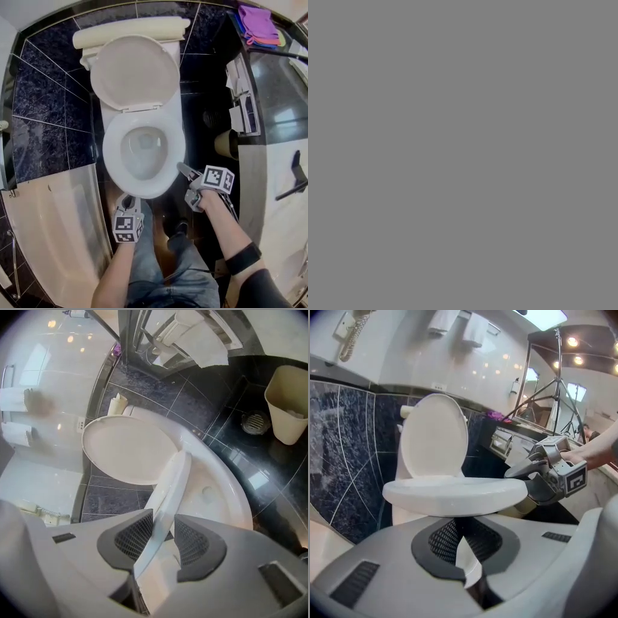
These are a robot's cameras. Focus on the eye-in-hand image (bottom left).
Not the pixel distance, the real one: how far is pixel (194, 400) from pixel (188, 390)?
It comes to 81 mm.
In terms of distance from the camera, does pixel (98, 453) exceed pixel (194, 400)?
no
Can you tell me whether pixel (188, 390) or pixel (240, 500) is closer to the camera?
Pixel (240, 500), I think.
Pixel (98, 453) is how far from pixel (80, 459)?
It's about 342 mm.
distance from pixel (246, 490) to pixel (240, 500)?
Close to 402 mm.
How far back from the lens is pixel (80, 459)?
610 mm, roughly.
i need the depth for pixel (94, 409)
The camera is 445 mm from pixel (94, 409).
